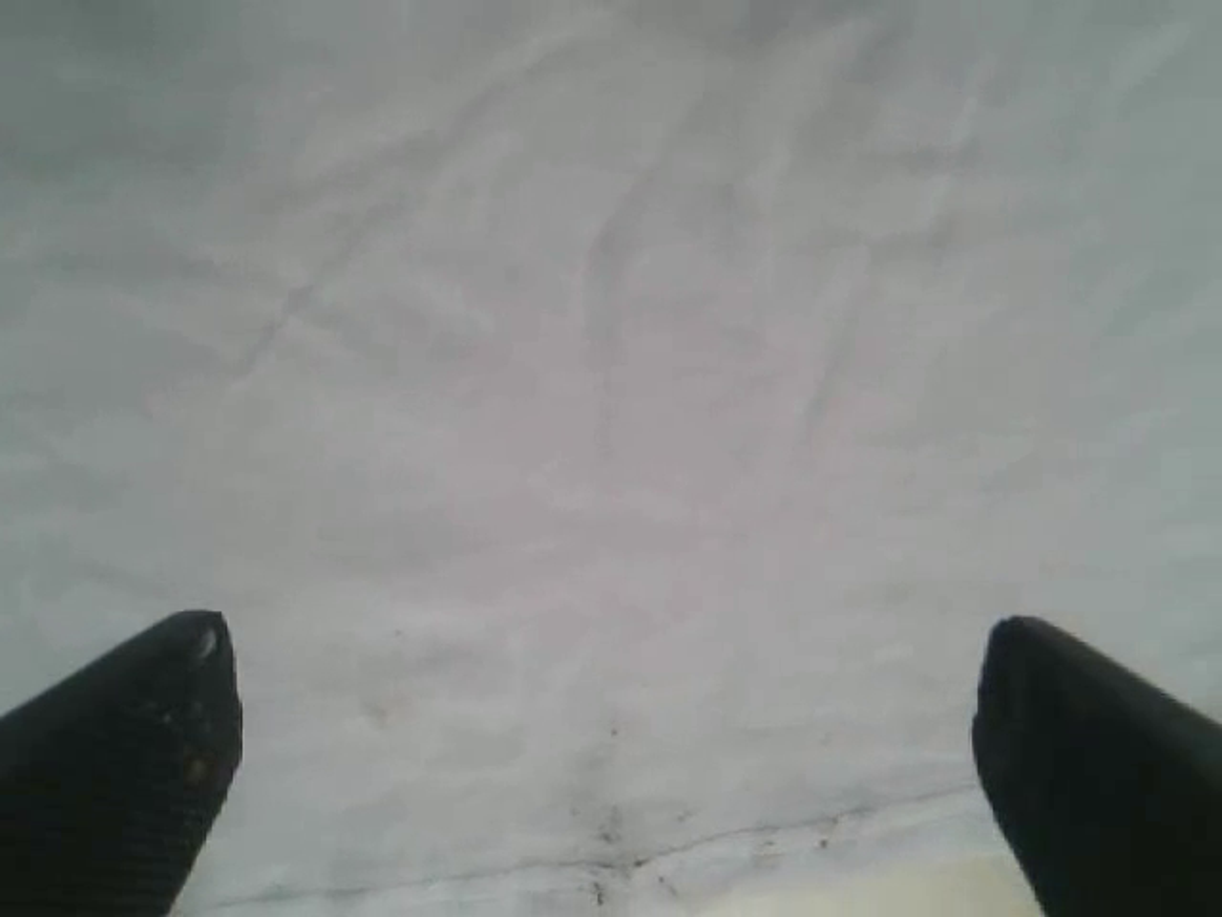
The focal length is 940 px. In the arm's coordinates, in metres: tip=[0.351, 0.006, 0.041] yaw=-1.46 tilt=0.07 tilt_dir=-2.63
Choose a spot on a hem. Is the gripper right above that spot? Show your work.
Hem: pixel (631, 841)
Where the gripper would land: (604, 474)
Gap right in the picture ≈ 0.008 m
Gap up in the picture ≈ -0.089 m
Picture right, in the arm's axes = (cos(yaw), sin(yaw)) = (cos(-1.46), sin(-1.46)) = (0.111, -0.994)
Picture up, in the arm's axes = (-sin(yaw), cos(yaw)) = (0.994, 0.111)
Move = gap right · picture right + gap up · picture up = 0.008 · (0.111, -0.994) + (-0.089) · (0.994, 0.111) = (-0.088, -0.018) m
Goal = tip + move = (0.351, 0.006) + (-0.088, -0.018) = (0.263, -0.012) m
Distance to move = √((-0.088)² + (-0.018)²) = 0.090 m
Lined up (within 0.02 m)? 0.090 ≥ 0.02, so no
